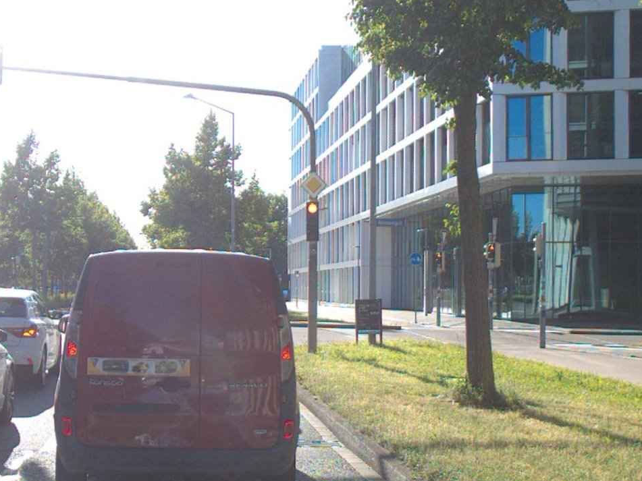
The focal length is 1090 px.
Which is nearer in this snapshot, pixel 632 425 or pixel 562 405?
pixel 632 425

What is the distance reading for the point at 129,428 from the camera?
24.0ft

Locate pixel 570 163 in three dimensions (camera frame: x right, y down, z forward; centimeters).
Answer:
(1111, -325, 5055)

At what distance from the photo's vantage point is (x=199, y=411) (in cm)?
731

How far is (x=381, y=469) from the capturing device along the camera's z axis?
382 inches

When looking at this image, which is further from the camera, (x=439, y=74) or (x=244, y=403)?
(x=439, y=74)

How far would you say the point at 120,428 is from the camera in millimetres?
7385

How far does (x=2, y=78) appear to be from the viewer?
22637 mm

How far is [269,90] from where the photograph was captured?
2376cm

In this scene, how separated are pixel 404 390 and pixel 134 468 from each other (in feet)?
26.3

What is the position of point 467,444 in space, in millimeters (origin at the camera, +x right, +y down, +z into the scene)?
(1331, 1777, 10104)

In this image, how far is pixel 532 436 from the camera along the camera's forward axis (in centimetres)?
1082

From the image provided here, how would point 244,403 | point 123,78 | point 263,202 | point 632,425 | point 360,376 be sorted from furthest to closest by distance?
point 263,202, point 123,78, point 360,376, point 632,425, point 244,403

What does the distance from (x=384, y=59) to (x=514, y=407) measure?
15.0 feet

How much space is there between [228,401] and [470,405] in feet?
21.1

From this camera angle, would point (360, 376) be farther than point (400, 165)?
No

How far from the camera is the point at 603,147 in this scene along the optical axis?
2007 inches

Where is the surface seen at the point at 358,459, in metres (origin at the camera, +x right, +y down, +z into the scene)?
(0.35, 1.97, 10.32)

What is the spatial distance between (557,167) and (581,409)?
1483 inches

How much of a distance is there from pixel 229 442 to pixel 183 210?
58620 mm

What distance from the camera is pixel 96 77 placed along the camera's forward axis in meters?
23.2

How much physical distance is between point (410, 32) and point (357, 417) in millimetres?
4564

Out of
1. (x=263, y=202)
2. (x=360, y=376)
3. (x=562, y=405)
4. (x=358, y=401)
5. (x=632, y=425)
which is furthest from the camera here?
(x=263, y=202)
